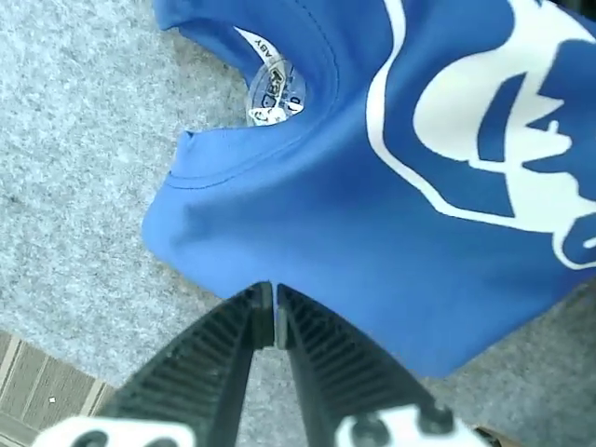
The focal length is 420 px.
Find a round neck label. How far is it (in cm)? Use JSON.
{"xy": [277, 88], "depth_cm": 17.4}
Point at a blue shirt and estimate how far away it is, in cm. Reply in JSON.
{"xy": [423, 200], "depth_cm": 15.5}
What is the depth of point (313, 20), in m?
0.146
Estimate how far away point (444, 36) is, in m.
0.118
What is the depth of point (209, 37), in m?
0.178
